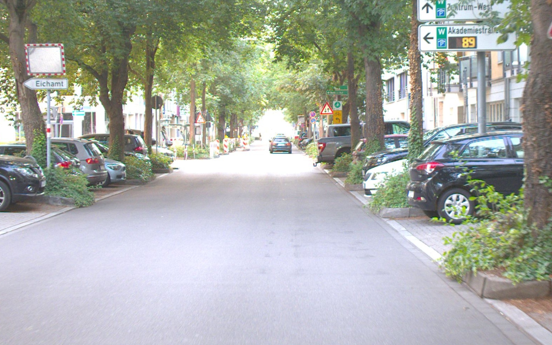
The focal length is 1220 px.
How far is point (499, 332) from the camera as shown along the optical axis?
31.2ft

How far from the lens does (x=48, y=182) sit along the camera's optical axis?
26.2 m

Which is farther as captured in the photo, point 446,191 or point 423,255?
point 446,191

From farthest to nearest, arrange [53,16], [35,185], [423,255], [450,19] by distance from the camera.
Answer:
[53,16]
[35,185]
[450,19]
[423,255]

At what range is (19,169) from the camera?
25.8 m

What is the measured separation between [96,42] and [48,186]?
15162 mm

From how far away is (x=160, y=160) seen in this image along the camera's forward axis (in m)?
45.4

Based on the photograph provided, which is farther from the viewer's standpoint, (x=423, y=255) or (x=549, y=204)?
(x=423, y=255)

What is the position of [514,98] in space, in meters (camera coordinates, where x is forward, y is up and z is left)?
(47.44, 2.87, -9.28)

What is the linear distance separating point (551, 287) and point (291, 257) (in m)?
4.99

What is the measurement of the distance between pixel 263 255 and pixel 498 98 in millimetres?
36850

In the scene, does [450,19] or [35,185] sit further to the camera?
[35,185]

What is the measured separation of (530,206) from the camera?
43.8ft

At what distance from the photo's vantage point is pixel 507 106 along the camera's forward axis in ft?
162

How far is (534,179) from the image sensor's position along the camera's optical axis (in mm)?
11499

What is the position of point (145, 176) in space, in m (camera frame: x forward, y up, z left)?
(41.03, -0.11, 4.40)

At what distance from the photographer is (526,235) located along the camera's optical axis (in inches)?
459

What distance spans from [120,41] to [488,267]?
28.5 meters

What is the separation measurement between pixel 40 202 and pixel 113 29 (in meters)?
10.1

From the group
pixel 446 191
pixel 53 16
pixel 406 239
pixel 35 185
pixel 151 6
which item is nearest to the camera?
pixel 406 239

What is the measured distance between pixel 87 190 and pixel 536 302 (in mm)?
18820

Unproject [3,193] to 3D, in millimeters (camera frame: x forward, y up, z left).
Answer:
(25822, -447, 5755)

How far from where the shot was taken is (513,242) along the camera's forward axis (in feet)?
38.8
